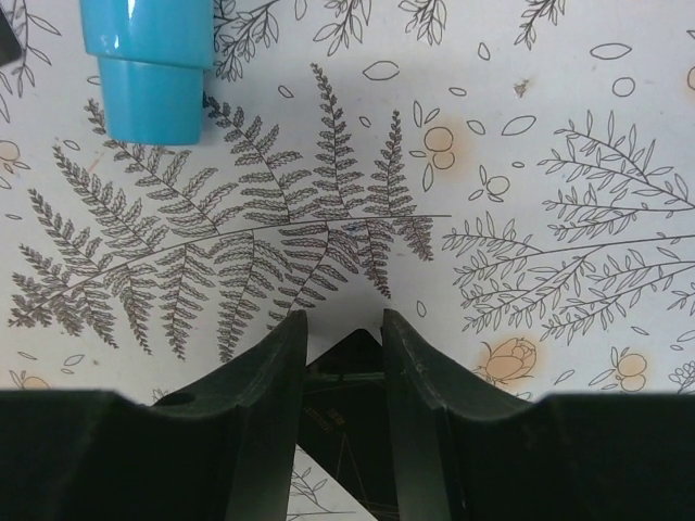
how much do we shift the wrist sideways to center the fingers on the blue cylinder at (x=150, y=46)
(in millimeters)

46 millimeters to the left

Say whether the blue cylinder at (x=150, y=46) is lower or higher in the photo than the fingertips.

higher

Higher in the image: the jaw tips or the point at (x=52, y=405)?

the jaw tips

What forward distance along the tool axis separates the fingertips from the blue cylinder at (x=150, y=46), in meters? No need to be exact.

0.02 meters

